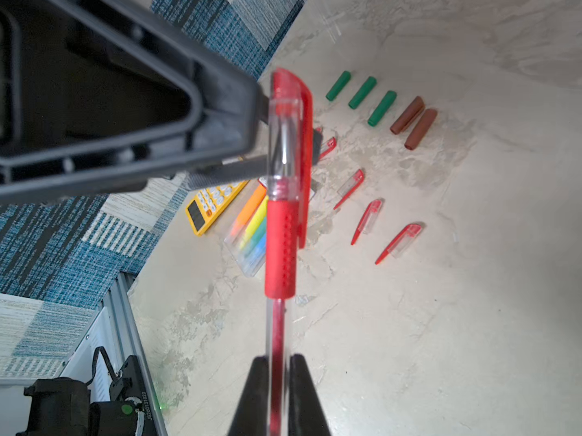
| measured depth of the spot at x=581, y=82 | 0.241 m |
| measured depth of the spot at x=378, y=218 | 0.297 m |
| measured depth of the spot at x=23, y=242 | 0.484 m |
| measured depth of the spot at x=386, y=100 | 0.341 m |
| measured depth of the spot at x=229, y=209 | 0.451 m |
| measured depth of the spot at x=183, y=291 | 0.448 m |
